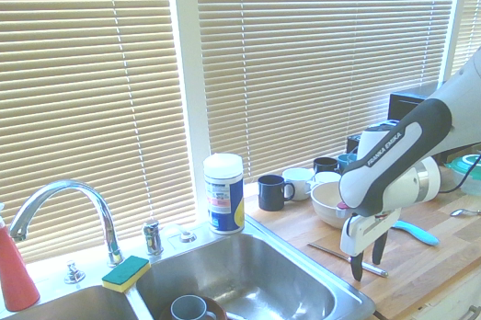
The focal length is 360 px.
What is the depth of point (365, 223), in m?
0.741
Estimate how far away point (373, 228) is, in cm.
77.5
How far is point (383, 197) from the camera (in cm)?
59.8
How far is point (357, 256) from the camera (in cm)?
78.2
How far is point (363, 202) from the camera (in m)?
0.608
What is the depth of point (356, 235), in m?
0.728
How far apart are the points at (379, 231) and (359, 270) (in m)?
0.098
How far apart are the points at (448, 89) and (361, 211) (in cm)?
23.4
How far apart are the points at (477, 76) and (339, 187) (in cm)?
27.7
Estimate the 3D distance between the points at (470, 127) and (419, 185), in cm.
17.7
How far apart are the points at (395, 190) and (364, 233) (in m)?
0.174
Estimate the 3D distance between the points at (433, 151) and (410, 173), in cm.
12.4
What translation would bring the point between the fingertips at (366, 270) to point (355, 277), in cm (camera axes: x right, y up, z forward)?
-3.6, -0.7, -3.1
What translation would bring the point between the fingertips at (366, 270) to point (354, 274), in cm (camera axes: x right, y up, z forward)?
-3.9, 0.0, -3.4
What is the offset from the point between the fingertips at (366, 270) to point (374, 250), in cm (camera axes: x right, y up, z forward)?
2.5, 4.5, 1.4
